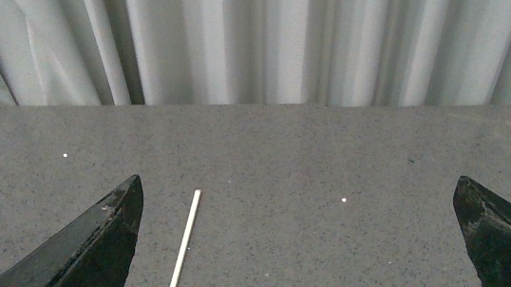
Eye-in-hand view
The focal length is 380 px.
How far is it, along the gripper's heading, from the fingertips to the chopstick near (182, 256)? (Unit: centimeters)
Around 19.6cm.

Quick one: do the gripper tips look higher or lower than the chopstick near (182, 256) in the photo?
Higher.

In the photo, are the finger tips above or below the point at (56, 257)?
Above.

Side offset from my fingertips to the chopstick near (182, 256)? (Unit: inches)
Left: 3.7in.

